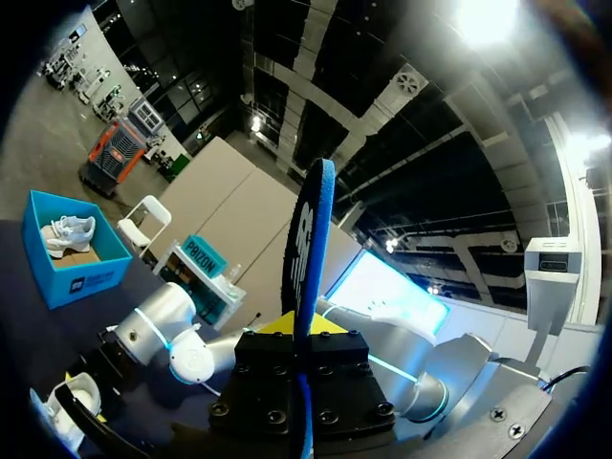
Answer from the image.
[request] Distance of the surface at 153,274 from camera < 2m? Answer in JSON.
[reply] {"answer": true}
[request] quick check: the surface at 160,237 or the surface at 165,320 closer to cam? Answer in JSON.
[reply] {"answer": "surface at 165,320"}
[request] Judging from the image, how far is the surface at 253,83 from the surface at 153,274? (Unit: m) Answer in JSON.
[reply] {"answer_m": 6.79}
